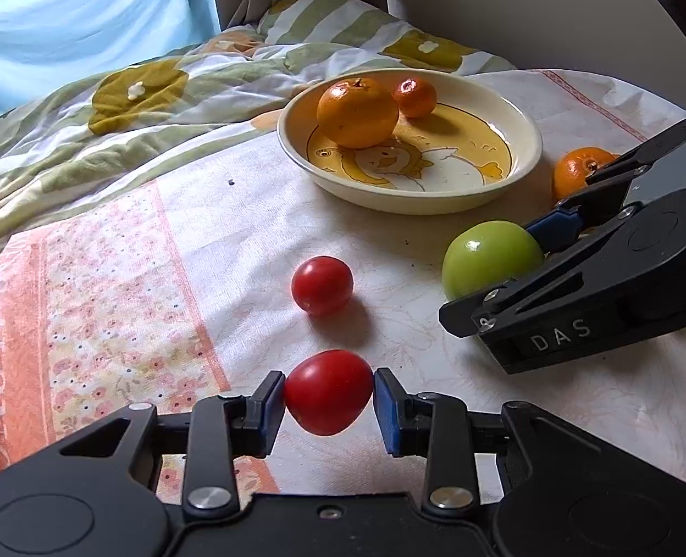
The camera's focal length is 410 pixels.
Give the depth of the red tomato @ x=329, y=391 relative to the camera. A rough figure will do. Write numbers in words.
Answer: One hundred thirty-four millimetres.
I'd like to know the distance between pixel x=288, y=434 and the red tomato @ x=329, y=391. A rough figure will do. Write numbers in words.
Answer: Sixty-two millimetres.
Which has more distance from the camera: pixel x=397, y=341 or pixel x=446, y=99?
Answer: Pixel x=446, y=99.
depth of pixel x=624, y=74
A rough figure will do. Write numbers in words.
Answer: Six hundred ninety-nine millimetres.
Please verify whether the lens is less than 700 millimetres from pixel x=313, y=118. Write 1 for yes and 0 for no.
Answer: 1
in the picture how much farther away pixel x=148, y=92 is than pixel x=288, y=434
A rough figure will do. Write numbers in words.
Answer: Six hundred five millimetres.
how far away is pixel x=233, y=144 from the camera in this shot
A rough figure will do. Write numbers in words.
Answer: Six hundred forty-seven millimetres.
